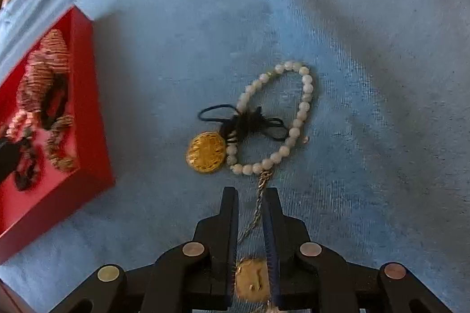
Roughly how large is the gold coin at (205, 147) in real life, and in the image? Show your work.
Physical size ≈ 2.4 cm
Opposite edges: (205, 132), (205, 172)
Size in pixels = 172 − 132 = 40 px
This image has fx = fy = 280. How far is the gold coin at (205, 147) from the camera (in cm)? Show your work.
Distance from the camera = focal length × physical size / size in pixels = 280 × 2.4 / 40 = 16.8 cm
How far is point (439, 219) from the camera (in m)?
0.102
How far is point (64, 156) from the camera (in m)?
0.205
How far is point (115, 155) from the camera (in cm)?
18.9
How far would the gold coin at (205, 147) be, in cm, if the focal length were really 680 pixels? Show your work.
Distance from the camera = focal length × physical size / size in pixels = 680 × 2.4 / 40 = 40.8 cm
